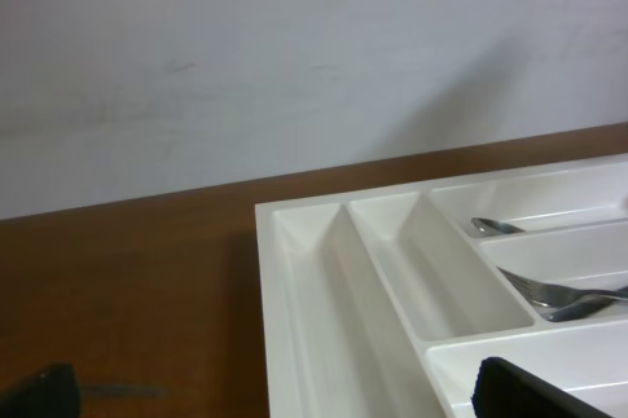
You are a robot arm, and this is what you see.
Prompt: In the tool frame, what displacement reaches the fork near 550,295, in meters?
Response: The TCP reaches the fork near 550,295 after a tool-frame translation of 0.221 m right, 0.122 m down and 0.212 m forward.

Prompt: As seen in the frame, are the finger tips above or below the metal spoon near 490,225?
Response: In the frame, the finger tips are below the metal spoon near 490,225.

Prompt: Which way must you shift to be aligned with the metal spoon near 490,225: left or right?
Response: Relative to the end effector, the metal spoon near 490,225 falls on the right.

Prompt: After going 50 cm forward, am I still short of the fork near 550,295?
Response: No

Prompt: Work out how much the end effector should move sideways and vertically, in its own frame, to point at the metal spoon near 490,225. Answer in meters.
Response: The sideways and vertical offset from the gripper's axis to the metal spoon near 490,225 is 0.220 m right and 0.112 m down.

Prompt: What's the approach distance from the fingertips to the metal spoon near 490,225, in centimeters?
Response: The axial distance from the jaws to the metal spoon near 490,225 is 32.6 cm.

